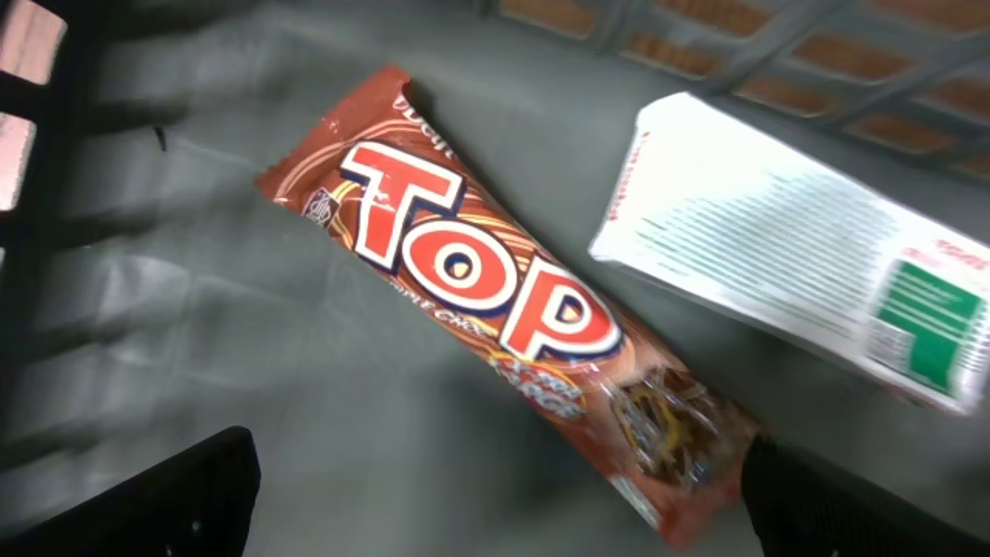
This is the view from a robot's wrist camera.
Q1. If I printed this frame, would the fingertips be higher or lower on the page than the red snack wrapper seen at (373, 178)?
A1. The fingertips are lower in the frame.

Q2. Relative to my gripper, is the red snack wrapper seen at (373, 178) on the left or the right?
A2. From what I can see, left.

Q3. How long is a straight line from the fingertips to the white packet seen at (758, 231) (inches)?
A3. I'd put it at 4.1 inches.

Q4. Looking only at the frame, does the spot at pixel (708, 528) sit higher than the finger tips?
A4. No.

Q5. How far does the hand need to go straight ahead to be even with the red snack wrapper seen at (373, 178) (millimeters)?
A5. Approximately 64 millimeters.

